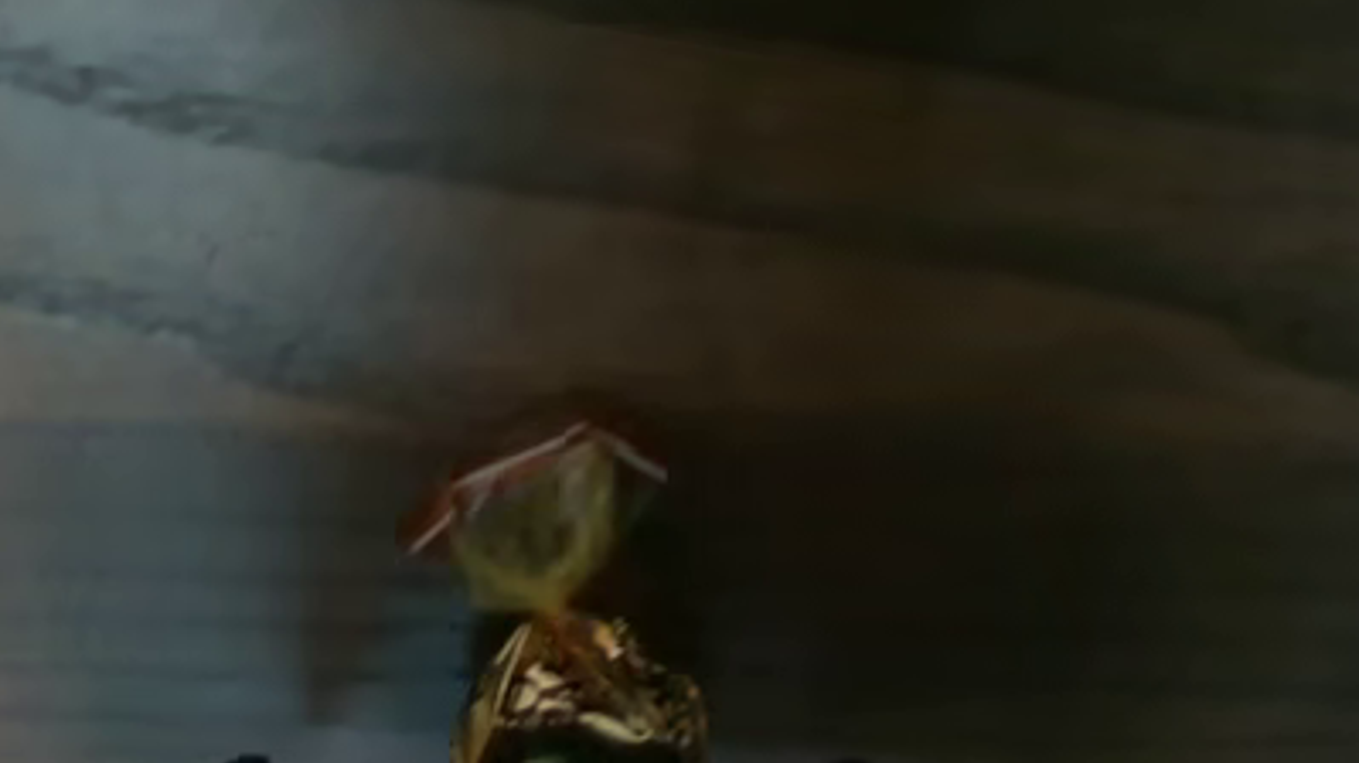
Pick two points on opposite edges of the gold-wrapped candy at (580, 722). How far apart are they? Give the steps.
Real span ≈ 2.2 cm
Edges: (456, 744), (700, 701)
Span in pixels = sqrt((700 - 456)^2 + (744 - 701)^2) = 248 px
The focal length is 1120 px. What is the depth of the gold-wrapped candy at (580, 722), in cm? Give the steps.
Distance = focal length * real span / span in pixels = 1120 * 2.2 / 248 = 9.9 cm
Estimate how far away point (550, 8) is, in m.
0.086
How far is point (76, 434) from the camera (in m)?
0.097
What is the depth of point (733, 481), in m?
0.100
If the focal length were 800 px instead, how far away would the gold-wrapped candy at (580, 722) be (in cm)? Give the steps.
Distance = focal length * real span / span in pixels = 800 * 2.2 / 248 = 7.1 cm
